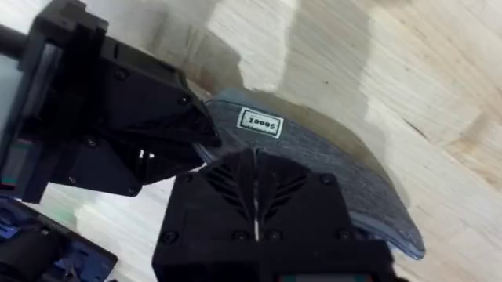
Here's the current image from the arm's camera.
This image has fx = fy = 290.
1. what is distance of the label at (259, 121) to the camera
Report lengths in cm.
around 23.9 cm
